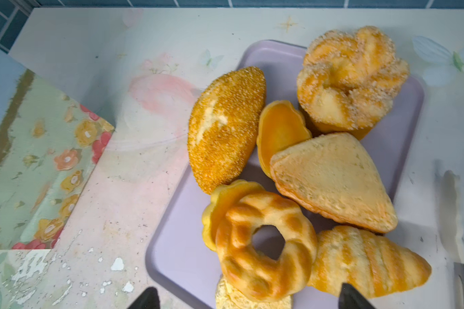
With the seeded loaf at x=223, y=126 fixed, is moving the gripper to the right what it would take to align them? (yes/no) No
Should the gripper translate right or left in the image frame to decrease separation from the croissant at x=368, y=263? right
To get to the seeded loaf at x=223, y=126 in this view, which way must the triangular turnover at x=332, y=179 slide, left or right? left
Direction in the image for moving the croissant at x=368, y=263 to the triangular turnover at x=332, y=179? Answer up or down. up
